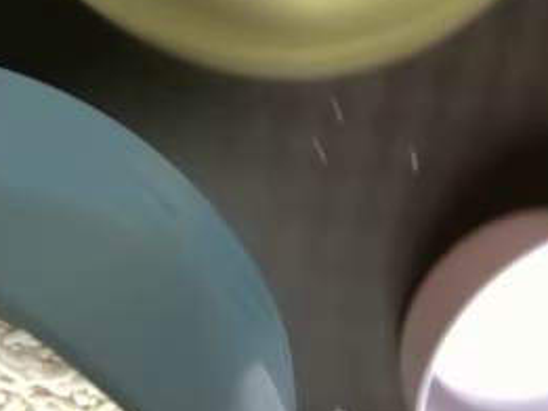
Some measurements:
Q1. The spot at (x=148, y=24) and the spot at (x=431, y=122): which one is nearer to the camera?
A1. The spot at (x=148, y=24).

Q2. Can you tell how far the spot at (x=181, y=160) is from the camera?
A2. Approximately 220 mm.

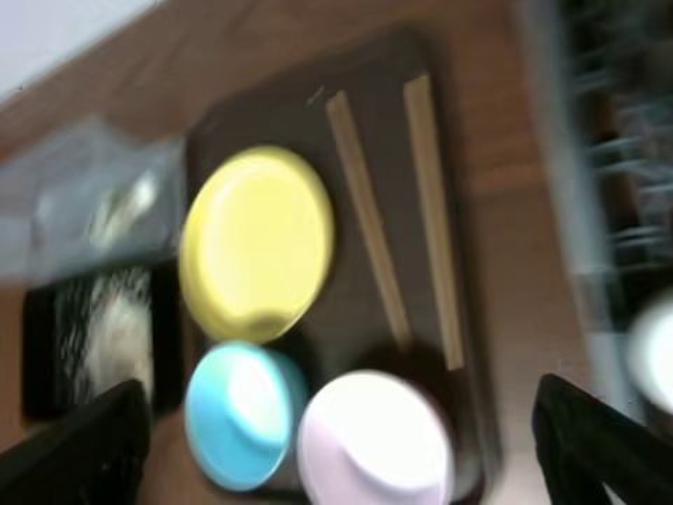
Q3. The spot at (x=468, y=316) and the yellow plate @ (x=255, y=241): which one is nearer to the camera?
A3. The spot at (x=468, y=316).

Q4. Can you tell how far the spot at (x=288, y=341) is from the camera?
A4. Approximately 429 mm.

